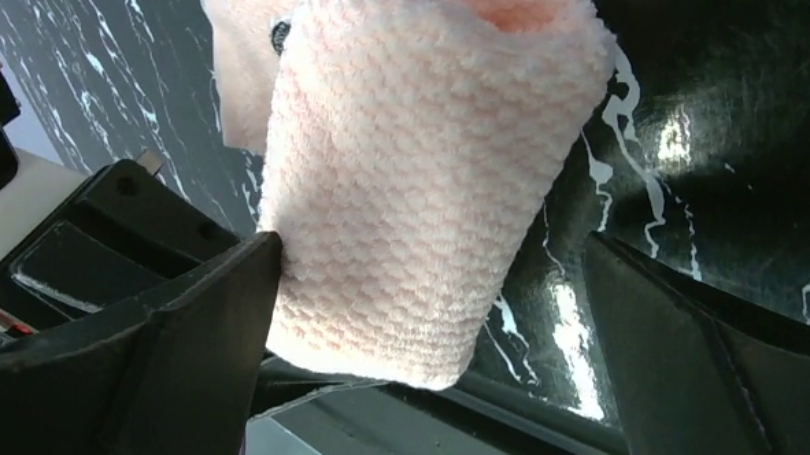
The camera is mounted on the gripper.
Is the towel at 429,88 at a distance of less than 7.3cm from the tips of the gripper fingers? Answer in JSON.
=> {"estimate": true}
